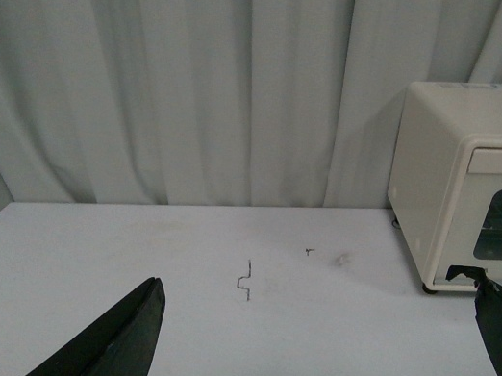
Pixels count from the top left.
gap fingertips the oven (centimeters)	32
